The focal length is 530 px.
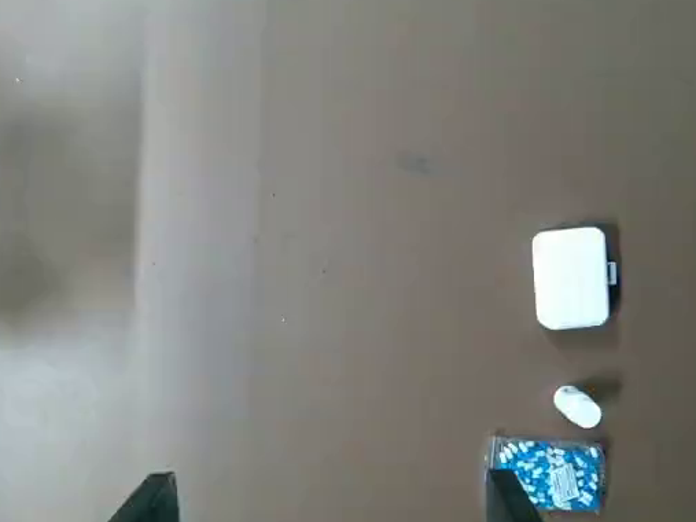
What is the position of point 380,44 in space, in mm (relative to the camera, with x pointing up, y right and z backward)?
(235, 36, -589)

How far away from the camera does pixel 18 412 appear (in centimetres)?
61.6

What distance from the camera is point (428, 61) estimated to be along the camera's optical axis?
0.589 m

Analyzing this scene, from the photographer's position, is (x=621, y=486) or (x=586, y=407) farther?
(x=621, y=486)

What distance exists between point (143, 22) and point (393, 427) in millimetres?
528

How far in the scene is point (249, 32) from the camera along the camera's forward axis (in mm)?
589

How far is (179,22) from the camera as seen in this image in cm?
58.9

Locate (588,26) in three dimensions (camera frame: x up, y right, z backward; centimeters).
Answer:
(25.8, 26.5, -58.7)

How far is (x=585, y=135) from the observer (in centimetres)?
59.3

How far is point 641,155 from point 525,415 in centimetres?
32.5

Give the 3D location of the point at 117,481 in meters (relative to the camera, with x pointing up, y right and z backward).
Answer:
(-0.260, -0.272, -0.619)

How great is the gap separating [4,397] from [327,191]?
17.40 inches

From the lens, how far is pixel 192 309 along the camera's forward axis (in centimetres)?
60.6

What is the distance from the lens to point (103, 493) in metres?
0.620

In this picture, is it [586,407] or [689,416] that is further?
[689,416]

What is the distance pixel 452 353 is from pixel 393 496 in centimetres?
18.6

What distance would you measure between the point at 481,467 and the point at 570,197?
0.332 meters

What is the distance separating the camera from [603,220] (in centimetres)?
59.7

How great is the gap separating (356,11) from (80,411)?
21.56 inches

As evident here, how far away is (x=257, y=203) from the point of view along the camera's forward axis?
59.9 centimetres
